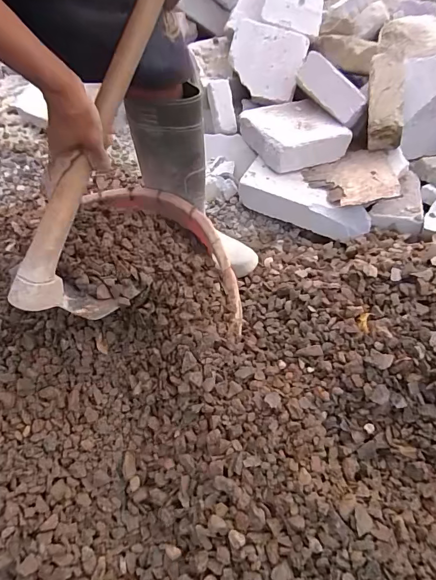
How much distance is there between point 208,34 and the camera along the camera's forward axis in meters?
1.149

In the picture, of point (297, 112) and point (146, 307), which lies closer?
point (146, 307)

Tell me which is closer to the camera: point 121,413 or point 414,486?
point 414,486

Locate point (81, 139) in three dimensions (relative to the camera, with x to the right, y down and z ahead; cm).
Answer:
(-16.9, -18.7, 47.5)

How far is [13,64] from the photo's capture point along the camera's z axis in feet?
1.350

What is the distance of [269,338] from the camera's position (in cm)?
71.3

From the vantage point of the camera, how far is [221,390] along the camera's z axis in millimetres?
627

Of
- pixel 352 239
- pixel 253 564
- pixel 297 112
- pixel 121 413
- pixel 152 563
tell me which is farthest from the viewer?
pixel 297 112

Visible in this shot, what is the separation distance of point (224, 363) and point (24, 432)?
1.109 ft

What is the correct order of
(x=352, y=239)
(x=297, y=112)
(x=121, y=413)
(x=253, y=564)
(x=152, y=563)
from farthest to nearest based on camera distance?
(x=297, y=112) → (x=352, y=239) → (x=121, y=413) → (x=152, y=563) → (x=253, y=564)

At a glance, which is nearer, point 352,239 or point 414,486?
point 414,486

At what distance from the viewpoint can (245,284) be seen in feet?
2.686

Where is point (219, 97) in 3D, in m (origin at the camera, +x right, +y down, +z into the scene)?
(0.003, -0.525, 1.045)

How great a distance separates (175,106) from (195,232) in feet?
0.779

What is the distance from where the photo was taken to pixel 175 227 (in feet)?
2.678

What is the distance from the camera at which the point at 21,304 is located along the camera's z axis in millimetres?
517

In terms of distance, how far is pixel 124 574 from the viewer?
0.558m

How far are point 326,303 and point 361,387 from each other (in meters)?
0.162

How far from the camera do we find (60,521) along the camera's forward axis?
0.570 meters

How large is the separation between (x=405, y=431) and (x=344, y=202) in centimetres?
48.8

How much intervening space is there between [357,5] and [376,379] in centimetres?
113.3

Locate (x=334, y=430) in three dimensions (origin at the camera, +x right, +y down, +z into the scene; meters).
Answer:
(0.185, 0.222, 0.606)

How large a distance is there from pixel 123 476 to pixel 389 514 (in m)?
0.394
